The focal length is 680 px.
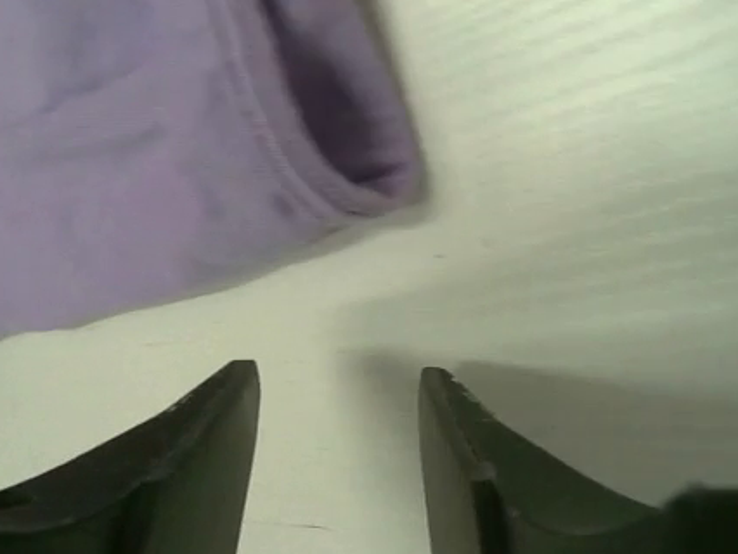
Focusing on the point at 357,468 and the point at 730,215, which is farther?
the point at 357,468

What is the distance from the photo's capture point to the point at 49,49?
203 millimetres

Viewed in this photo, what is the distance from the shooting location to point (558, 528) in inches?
2.41

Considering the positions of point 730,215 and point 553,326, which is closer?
point 730,215

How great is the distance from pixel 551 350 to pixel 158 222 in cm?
10.6

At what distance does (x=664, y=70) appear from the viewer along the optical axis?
4.64 inches

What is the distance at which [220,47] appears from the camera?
15.6 centimetres

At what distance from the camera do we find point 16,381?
27.4 centimetres

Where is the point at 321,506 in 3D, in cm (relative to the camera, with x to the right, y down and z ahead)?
(-1.4, 6.7, 19.5)

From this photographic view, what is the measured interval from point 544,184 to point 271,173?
0.198ft

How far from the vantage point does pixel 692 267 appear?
0.12 meters

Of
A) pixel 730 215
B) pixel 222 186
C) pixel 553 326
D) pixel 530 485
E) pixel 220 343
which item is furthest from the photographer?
pixel 220 343

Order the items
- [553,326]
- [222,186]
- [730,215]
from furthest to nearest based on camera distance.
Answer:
[222,186] → [553,326] → [730,215]

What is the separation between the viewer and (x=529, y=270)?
0.14 m

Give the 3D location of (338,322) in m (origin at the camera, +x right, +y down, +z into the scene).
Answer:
(-0.008, 0.012, 0.173)

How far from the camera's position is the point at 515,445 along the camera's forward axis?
0.10 m

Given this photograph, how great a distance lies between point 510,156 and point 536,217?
0.01 meters

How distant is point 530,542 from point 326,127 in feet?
0.36

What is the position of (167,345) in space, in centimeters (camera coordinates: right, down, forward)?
(-6.4, 2.2, 21.3)

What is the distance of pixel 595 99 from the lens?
12.5cm

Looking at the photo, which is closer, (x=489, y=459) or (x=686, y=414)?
(x=489, y=459)

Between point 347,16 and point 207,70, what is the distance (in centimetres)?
3.8
